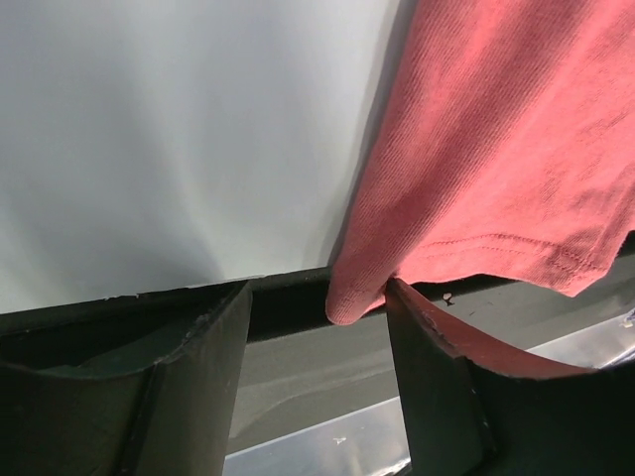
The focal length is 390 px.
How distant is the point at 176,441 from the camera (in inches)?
2.97

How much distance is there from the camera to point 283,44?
7.0 centimetres

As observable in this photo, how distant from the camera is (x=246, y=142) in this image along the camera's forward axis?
0.083 metres

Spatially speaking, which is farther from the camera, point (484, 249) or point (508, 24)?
point (484, 249)

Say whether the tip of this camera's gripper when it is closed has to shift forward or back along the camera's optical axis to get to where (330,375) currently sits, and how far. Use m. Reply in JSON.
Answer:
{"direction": "forward", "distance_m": 0.045}

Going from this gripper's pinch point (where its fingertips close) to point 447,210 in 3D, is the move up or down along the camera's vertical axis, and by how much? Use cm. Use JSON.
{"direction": "up", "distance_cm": 2.5}

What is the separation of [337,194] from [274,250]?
0.025 m

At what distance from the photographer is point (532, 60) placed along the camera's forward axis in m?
0.085

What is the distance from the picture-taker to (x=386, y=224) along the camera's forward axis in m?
0.115

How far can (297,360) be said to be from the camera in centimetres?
16.8

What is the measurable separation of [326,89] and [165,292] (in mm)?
72

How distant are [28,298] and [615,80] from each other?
0.159 metres

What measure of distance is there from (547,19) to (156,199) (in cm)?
9.2

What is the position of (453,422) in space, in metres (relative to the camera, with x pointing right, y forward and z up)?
(0.026, 0.075, -0.036)

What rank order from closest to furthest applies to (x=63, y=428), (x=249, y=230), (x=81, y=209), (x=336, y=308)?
(x=63, y=428), (x=81, y=209), (x=249, y=230), (x=336, y=308)

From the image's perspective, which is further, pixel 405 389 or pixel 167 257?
pixel 405 389

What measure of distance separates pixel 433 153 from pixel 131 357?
0.276 feet

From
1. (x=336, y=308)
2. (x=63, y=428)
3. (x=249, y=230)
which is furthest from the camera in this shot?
(x=336, y=308)

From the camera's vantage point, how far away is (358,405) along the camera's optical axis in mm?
252

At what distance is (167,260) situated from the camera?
98 mm

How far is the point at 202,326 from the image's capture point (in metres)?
0.096

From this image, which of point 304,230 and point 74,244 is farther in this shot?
point 304,230

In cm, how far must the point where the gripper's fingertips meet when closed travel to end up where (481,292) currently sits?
9.6

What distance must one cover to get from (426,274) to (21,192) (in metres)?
0.125

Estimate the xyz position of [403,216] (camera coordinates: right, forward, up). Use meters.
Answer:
(0.024, 0.112, 0.006)

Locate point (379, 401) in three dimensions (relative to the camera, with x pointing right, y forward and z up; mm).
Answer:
(39, 258, -109)

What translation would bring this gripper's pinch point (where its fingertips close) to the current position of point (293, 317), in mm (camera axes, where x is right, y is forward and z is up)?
(-9, 1, -13)
